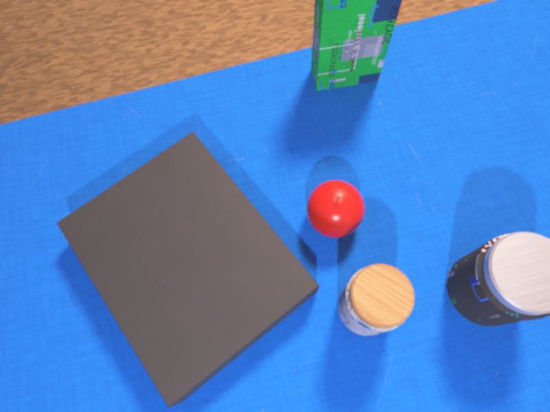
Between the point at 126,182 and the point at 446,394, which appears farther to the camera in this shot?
the point at 126,182

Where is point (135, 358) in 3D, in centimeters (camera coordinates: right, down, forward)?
(-15.5, 16.9, 44.8)

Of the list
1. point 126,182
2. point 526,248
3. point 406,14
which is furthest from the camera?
point 406,14

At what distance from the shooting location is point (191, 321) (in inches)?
16.30

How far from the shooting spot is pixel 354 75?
1.777ft

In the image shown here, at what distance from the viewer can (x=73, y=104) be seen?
154.3 centimetres

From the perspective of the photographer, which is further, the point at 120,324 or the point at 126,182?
the point at 126,182

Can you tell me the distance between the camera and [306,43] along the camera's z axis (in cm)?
159.2

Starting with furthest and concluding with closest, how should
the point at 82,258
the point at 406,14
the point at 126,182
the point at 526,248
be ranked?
1. the point at 406,14
2. the point at 126,182
3. the point at 82,258
4. the point at 526,248

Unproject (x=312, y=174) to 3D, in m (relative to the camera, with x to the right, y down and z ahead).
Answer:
(0.048, -0.040, 0.516)

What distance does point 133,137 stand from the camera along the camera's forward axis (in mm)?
548

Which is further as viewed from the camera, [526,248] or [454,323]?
[454,323]

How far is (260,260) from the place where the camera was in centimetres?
43.3

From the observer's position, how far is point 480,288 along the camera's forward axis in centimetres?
37.5

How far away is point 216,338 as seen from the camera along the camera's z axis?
40.7cm

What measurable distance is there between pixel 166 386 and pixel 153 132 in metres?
0.32

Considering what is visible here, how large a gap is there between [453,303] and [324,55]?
0.33m

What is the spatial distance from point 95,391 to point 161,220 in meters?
0.20

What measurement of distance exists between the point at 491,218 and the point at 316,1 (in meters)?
0.33

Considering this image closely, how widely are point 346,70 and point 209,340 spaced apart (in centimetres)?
37.1

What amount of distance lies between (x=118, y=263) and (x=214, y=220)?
11.3cm

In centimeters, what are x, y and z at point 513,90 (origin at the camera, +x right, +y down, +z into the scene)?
(32.2, -15.6, 54.6)

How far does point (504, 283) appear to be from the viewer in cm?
35.4
